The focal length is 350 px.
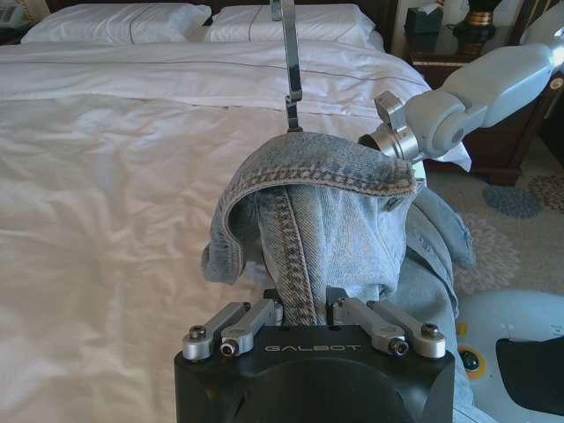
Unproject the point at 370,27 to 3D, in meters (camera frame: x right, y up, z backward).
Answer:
(0.410, 0.883, -1.614)

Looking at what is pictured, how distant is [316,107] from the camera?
3.256 feet

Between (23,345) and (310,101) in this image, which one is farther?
(310,101)

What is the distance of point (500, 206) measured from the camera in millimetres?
1572

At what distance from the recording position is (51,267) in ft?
1.915

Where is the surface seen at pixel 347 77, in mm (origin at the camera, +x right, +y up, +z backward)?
(203, 435, -1086)

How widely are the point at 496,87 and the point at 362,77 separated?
0.633m

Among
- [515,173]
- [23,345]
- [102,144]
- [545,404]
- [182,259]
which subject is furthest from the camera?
[515,173]

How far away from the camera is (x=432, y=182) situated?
1711 mm

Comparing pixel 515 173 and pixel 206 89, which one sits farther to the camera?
pixel 515 173

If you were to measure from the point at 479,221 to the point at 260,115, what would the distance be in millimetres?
1106

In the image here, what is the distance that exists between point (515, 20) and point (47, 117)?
6.579 feet

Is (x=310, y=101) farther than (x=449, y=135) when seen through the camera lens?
Yes

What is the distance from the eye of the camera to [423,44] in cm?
149.2

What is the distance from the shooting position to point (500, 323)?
89.7 centimetres

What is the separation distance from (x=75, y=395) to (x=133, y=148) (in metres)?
0.596

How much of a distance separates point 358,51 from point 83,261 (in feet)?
3.560

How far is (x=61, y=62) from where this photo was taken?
1.204 meters

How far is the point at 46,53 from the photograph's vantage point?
127.1 centimetres

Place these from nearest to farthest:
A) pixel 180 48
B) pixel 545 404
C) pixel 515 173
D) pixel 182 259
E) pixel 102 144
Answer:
pixel 182 259 → pixel 545 404 → pixel 102 144 → pixel 180 48 → pixel 515 173

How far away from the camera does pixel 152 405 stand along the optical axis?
1.399 feet

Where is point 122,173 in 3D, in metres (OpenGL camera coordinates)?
(-0.368, 0.100, -0.796)

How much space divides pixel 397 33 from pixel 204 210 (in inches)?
62.87
